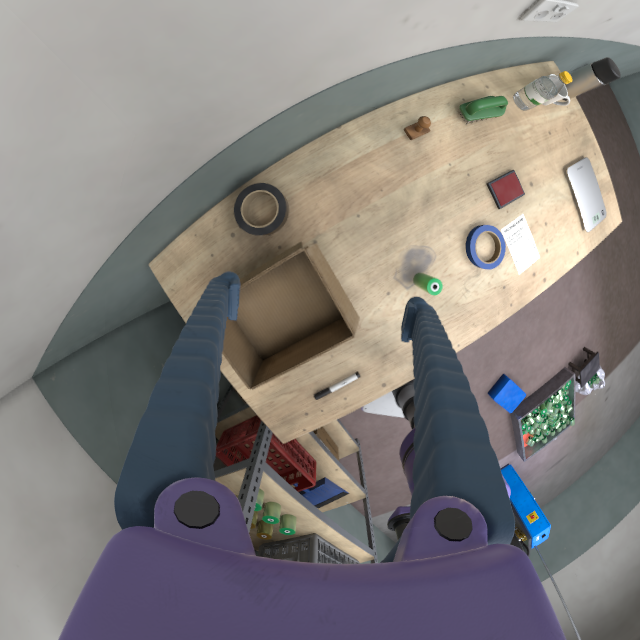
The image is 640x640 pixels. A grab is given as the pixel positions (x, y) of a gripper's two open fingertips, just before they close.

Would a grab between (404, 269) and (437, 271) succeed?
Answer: No

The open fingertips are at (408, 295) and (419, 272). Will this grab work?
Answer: No

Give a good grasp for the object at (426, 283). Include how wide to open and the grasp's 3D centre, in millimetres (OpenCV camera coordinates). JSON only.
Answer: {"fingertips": [[423, 296], [434, 272]], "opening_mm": 57, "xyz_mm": [238, -78, 562]}

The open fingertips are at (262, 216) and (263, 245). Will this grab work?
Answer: Yes

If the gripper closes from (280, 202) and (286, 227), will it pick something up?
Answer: No

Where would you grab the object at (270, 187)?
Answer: [[228, 216], [258, 212]]

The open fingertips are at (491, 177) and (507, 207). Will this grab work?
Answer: Yes

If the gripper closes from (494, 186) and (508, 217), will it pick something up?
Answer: No

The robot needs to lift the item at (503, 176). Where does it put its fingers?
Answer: [[499, 173], [513, 204]]

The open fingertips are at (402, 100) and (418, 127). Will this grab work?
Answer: No

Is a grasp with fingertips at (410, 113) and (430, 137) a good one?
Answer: Yes

